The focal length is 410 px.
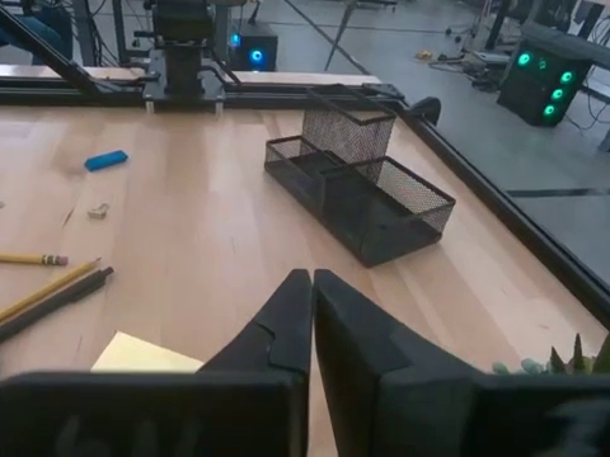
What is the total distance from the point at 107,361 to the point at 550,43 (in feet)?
12.46

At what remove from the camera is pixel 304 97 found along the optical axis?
2.288 feet

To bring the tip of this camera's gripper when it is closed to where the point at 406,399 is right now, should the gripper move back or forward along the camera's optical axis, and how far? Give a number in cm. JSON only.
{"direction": "back", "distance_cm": 5.6}

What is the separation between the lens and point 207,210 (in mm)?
442

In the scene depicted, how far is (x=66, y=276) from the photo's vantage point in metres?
0.33

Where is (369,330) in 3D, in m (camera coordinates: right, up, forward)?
(0.011, -0.018, 0.073)

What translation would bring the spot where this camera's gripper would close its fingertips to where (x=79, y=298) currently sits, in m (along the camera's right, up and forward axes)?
(-0.186, -0.040, 0.212)

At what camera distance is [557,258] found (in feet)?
1.41

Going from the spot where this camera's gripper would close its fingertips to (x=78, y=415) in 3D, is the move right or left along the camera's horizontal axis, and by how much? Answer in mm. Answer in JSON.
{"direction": "left", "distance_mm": 21}

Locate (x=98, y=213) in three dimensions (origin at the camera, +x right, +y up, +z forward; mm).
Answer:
(-213, 15, 407)

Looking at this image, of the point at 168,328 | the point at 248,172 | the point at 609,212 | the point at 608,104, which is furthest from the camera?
the point at 608,104

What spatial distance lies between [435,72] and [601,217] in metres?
2.27

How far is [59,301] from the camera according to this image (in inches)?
12.26

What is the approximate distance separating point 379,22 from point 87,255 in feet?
18.84

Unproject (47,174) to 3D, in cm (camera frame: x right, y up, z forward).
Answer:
(-29.9, 6.3, 45.3)

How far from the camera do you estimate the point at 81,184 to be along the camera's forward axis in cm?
44.7

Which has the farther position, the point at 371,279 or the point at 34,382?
the point at 371,279

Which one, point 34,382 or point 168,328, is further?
point 168,328

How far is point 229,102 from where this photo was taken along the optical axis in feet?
2.16

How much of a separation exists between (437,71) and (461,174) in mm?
3924

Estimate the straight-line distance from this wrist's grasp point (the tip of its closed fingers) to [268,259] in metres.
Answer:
0.29

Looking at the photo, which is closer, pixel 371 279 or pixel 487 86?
pixel 371 279

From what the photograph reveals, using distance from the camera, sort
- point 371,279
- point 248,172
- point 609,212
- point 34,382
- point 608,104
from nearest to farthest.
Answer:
1. point 34,382
2. point 371,279
3. point 248,172
4. point 609,212
5. point 608,104

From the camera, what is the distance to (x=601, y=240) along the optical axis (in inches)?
83.07

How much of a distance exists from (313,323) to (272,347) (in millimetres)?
34

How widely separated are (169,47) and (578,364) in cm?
61.0

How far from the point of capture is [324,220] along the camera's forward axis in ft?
1.46
